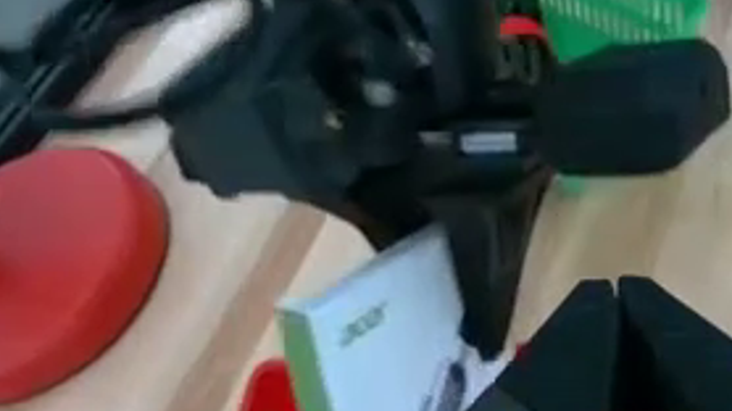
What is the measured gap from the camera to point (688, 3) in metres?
0.387

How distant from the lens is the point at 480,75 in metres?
0.249

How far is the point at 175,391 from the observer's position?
439 mm

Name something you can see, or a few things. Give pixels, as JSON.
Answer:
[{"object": "card", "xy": [375, 378]}]

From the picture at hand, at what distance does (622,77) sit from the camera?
8.18 inches

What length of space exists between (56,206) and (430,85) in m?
0.315

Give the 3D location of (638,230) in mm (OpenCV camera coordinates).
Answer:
(128, 12, 387)

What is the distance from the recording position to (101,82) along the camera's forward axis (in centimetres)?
60.4

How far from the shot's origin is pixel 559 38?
477mm

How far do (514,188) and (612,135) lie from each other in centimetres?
4.9

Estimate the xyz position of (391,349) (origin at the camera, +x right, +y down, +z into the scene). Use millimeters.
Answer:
(9, 42, 257)

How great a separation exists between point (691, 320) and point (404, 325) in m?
0.180

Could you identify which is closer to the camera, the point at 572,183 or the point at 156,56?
the point at 572,183

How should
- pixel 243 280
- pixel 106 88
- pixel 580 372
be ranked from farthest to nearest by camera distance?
1. pixel 106 88
2. pixel 243 280
3. pixel 580 372

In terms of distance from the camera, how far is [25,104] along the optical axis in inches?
23.13

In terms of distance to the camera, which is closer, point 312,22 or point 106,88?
point 312,22

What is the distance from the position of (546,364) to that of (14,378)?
1.400 ft

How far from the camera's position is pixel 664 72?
0.678 feet
